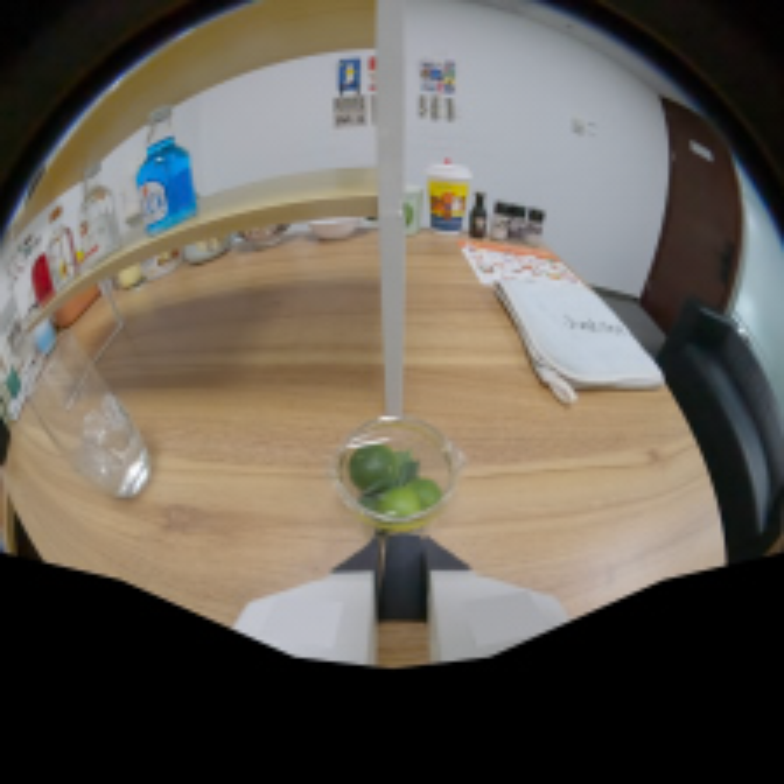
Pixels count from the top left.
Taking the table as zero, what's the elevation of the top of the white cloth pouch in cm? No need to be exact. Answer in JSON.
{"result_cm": 2}
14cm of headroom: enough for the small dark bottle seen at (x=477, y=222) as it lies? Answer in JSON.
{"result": true}
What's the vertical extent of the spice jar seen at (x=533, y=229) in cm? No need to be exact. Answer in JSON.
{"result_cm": 7}
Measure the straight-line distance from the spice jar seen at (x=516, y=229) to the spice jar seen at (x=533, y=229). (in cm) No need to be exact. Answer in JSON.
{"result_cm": 4}
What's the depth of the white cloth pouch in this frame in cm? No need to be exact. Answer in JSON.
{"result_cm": 28}
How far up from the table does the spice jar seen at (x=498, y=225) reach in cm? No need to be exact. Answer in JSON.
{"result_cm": 7}
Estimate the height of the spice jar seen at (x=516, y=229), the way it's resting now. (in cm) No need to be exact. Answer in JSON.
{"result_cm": 7}
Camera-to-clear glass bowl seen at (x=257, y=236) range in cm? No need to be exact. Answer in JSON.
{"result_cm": 47}
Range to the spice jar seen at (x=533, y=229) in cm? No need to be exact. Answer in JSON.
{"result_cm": 50}
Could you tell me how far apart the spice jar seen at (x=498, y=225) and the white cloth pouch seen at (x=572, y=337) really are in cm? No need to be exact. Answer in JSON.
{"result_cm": 36}
